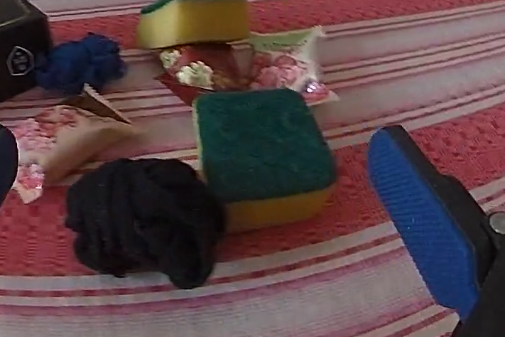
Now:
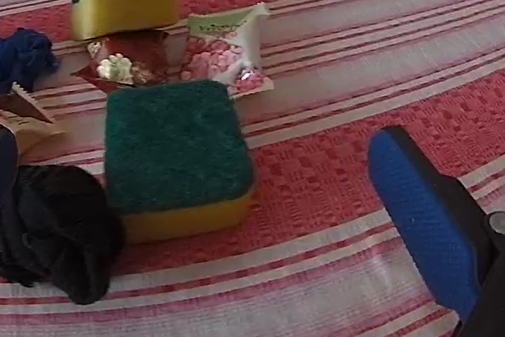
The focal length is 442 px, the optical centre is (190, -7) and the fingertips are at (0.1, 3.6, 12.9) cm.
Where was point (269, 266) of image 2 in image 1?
[345, 252]
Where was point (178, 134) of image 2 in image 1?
[269, 133]
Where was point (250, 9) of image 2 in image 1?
[307, 31]
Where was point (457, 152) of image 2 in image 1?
[491, 161]
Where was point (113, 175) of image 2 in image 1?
[215, 168]
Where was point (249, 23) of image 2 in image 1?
[310, 43]
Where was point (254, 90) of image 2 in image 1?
[321, 101]
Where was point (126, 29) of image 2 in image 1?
[203, 40]
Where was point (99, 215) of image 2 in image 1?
[209, 203]
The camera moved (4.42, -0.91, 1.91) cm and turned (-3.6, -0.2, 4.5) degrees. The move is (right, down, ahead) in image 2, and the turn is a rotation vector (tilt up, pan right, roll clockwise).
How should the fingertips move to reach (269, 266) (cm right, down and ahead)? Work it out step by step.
Match in image 1: (345, 252)
Lens distortion: too large to triangulate
Depth ≈ 14.3 cm
Right of the camera ≈ 3.0 cm
Down from the camera ≈ 10.4 cm
From the fingertips = (right, down, depth) - fingertips = (3.0, 10.4, 14.3) - (0.1, 3.6, 12.9) = (2.9, 6.8, 1.4) cm
If I closed now, would that point be between the fingertips? no
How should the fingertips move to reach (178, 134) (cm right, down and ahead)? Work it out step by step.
Match in image 1: (269, 133)
Lens distortion: small
Corrected for the turn = (269, 133) rotated by (3.6, 0.2, -4.5) degrees = (279, 97)
Shift in x = 279 - 178 = 101 px
Pixels from centre = 279 - 190 = 89 px
Depth = (focal length × move right - pixels from centre × move ahead) / shift = (442 × 4.42 - 89 × 1.91) / 101 = (1953.64 - 169.99) / 101 = 1783.65 / 101 = 17.7 cm
Right of the camera ≈ -0.5 cm
Down from the camera ≈ 5.8 cm
From the fingertips = (right, down, depth) - fingertips = (-0.5, 5.8, 17.7) - (0.1, 3.6, 12.9) = (-0.6, 2.2, 4.8) cm
If I closed now, would that point be between the fingertips? no
